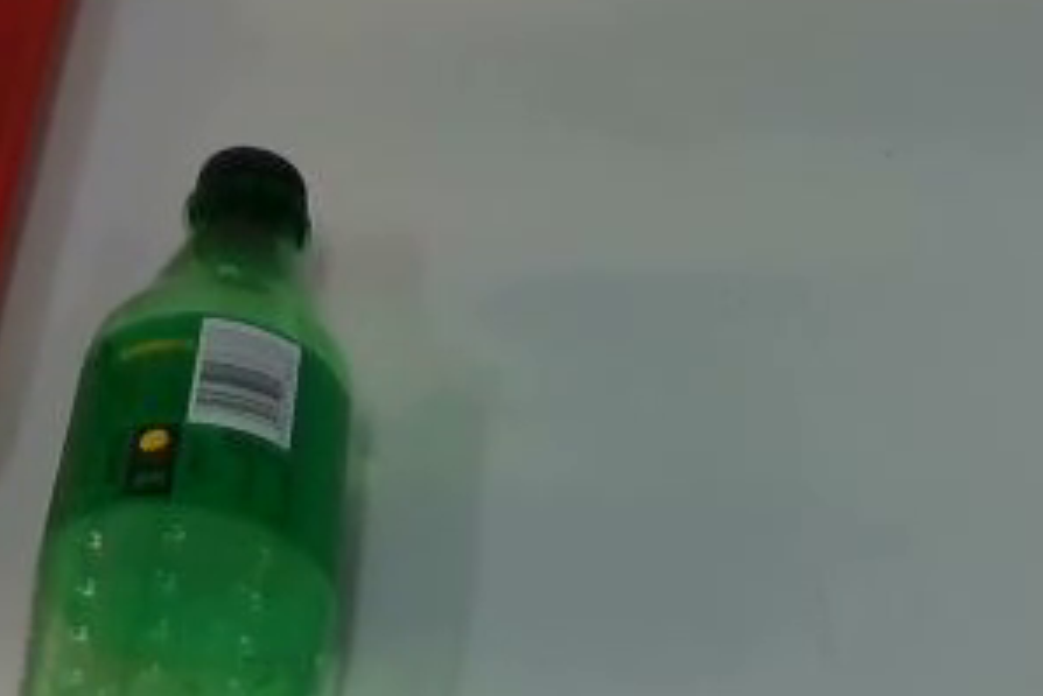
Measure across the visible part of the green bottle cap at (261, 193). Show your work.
Physical size: about 2.8 cm
Opposite edges: (197, 184), (304, 199)
Size in the image = sqrt((304 - 197)^2 + (199 - 184)^2) = 108 px
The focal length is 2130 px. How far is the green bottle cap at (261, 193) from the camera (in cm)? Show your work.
Distance = focal length * physical size / size in the image = 2130 * 2.8 / 108 = 55.2 cm
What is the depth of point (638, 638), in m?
0.506
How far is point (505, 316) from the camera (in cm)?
58.0
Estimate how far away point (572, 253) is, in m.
0.596
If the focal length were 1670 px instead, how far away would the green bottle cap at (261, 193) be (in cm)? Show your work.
Distance = focal length * physical size / size in the image = 1670 * 2.8 / 108 = 43.3 cm
